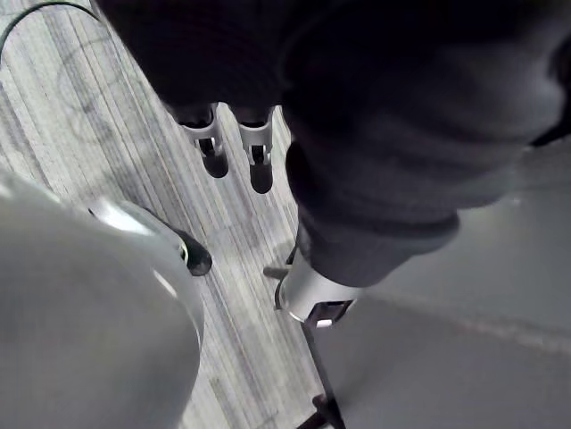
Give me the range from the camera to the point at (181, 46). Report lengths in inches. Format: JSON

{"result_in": 3.1}

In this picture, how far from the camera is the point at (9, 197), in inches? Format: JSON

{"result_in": 4.8}

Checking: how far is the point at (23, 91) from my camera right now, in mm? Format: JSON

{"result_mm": 465}

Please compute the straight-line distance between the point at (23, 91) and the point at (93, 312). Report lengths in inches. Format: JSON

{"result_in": 23.3}

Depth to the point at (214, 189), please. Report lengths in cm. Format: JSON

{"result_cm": 60.6}

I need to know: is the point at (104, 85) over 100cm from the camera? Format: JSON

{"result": false}

